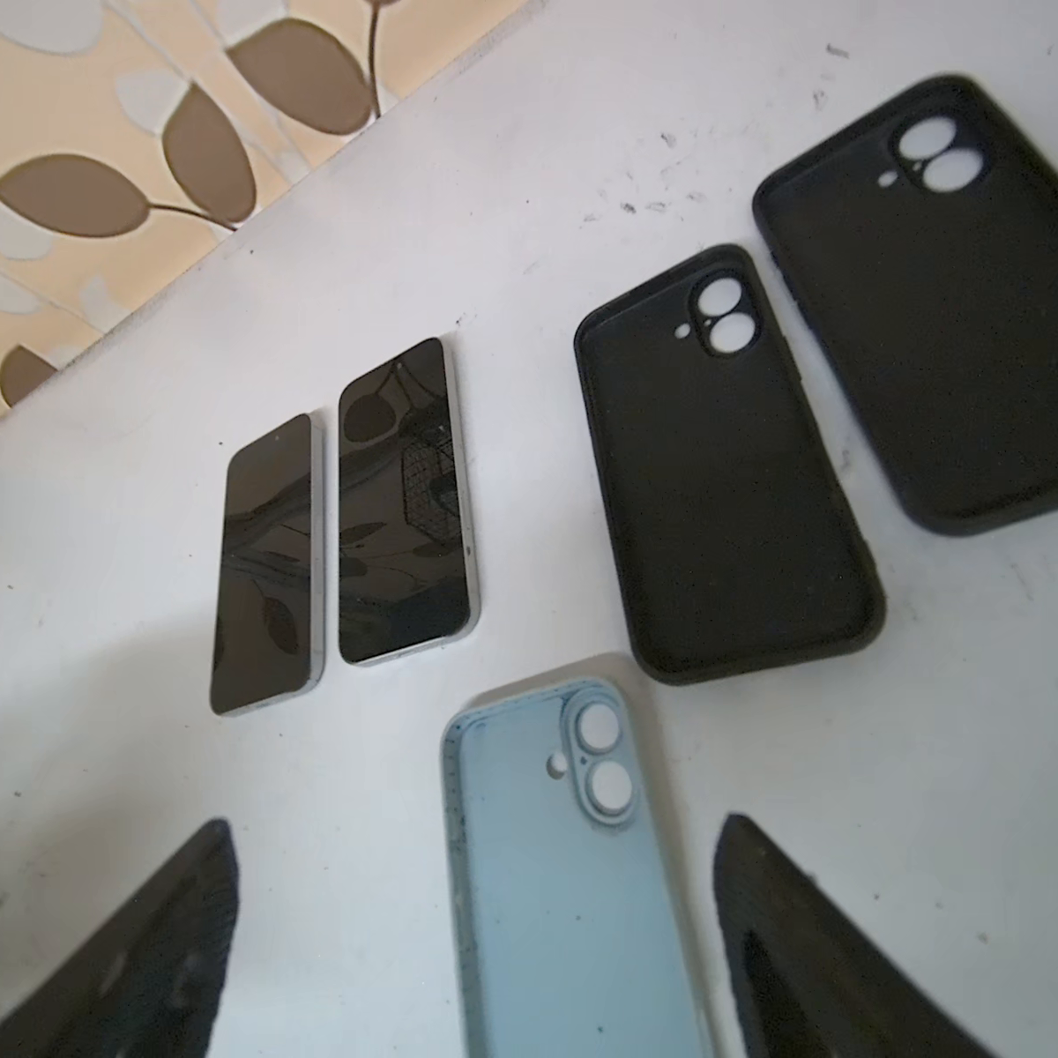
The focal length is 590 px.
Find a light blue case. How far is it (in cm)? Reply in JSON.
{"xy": [575, 975], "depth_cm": 18.0}
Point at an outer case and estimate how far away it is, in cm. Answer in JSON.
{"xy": [1033, 383], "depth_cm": 16.9}
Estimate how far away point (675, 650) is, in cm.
19.6
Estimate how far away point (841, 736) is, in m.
0.167
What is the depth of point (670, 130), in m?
0.285
